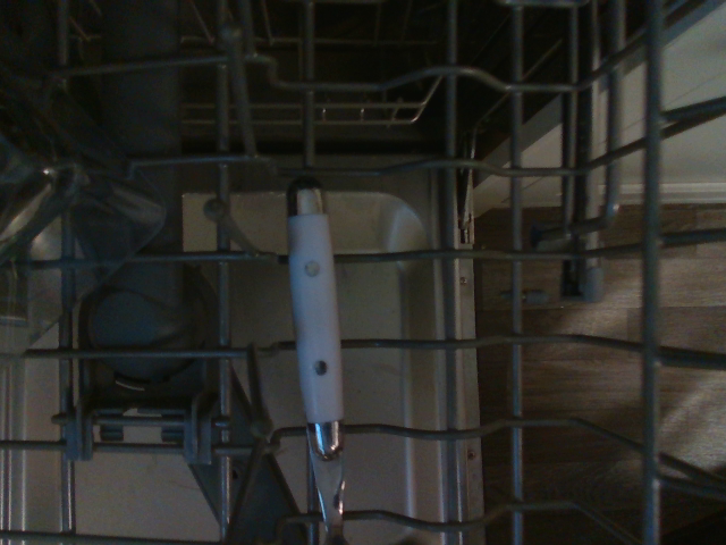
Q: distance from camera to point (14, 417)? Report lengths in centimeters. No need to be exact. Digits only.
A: 58
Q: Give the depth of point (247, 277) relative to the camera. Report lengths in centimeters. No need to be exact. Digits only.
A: 63
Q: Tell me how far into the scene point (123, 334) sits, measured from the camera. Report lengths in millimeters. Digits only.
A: 234
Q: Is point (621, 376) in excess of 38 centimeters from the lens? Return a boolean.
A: true
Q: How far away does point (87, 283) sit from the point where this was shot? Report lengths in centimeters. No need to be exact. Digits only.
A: 22
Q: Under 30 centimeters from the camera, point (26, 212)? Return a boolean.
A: true
